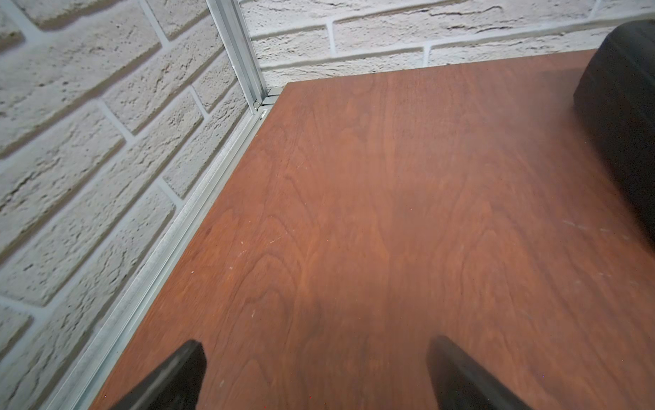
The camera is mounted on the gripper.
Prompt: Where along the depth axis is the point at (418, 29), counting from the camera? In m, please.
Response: 0.356 m

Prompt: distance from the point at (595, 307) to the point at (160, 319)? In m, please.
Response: 0.296 m

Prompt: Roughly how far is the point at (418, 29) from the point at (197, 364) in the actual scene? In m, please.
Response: 0.439 m

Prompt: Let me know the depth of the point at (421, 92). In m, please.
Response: 0.323 m

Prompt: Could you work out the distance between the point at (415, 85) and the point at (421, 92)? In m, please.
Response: 0.021 m

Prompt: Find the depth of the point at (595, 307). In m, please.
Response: 0.141 m

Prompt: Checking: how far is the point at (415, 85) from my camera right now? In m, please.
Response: 0.338 m

